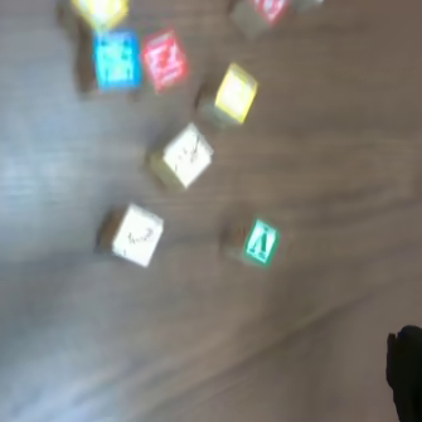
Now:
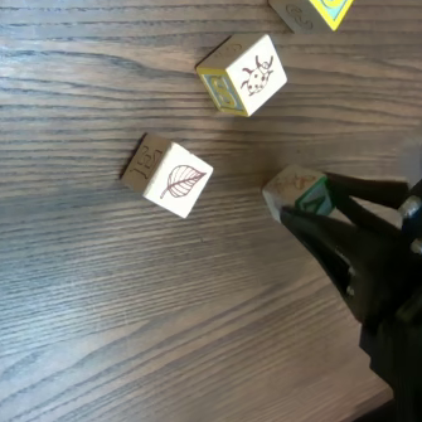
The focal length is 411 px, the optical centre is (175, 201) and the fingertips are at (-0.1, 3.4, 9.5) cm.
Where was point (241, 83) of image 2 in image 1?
[175, 166]
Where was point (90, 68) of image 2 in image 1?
[69, 166]
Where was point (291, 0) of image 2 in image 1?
[208, 106]
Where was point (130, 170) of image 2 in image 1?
[104, 236]
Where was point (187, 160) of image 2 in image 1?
[141, 222]
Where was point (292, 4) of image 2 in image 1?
[210, 109]
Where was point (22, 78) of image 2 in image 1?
[23, 177]
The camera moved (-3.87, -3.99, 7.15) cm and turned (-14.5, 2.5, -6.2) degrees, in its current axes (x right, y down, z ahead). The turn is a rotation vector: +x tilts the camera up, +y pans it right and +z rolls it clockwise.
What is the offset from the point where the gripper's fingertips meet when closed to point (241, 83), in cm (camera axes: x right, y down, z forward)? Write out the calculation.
Match in image 1: (175, 166)
Lens distortion: small
With the camera's turn undone = (175, 166) rotated by (14.5, -2.5, 6.2) degrees = (166, 56)
Shift in x = 166 - 241 = -75 px
Pixels from centre = 166 - 175 = -9 px
Depth = (focal length × move right - pixels from centre × move ahead) / shift = (411 × (-3.87) - (-9) × 7.15) / (-75) = (-1590.57 - (-64.35)) / (-75) = -1526.22 / (-75) = 20.3 cm
Right of the camera = (x - centre x) × depth / focal length = (241 - 175) × 20.3 / 411 = 3.3 cm
Down from the camera = (y - centre y) × depth / focal length = (83 - 201) × 20.3 / 411 = -5.8 cm
Offset = (right, down, depth) - fingertips = (3.3, -5.8, 20.3) - (-0.1, 3.4, 9.5) = (3.4, -9.2, 10.8) cm
Would the fingertips close on that exact spot? no
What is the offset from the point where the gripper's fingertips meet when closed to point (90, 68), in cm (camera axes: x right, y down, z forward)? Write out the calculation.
Match in image 1: (69, 166)
Lens distortion: small
With the camera's turn undone = (69, 166) rotated by (14.5, -2.5, 6.2) degrees = (53, 42)
Shift in x = 53 - 90 = -37 px
Pixels from centre = 53 - 175 = -122 px
Depth = (focal length × move right - pixels from centre × move ahead) / shift = (411 × (-3.87) - (-122) × 7.15) / (-37) = (-1590.57 - (-872.3)) / (-37) = -718.27 / (-37) = 19.4 cm
Right of the camera = (x - centre x) × depth / focal length = (90 - 175) × 19.4 / 411 = -4.0 cm
Down from the camera = (y - centre y) × depth / focal length = (68 - 201) × 19.4 / 411 = -6.3 cm
Offset = (right, down, depth) - fingertips = (-4.0, -6.3, 19.4) - (-0.1, 3.4, 9.5) = (-3.9, -9.7, 9.9) cm
Would the fingertips close on that exact spot? no
